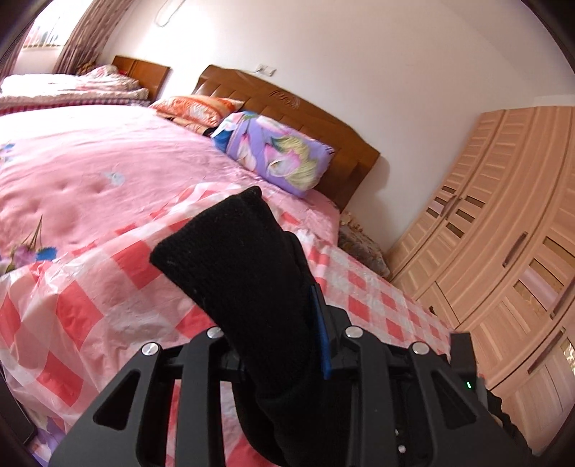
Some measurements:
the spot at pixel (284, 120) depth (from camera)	5.4 feet
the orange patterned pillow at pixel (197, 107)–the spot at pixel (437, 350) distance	5.8 feet
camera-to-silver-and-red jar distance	No silver-and-red jar visible
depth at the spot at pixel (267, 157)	3.8 feet
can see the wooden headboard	Yes
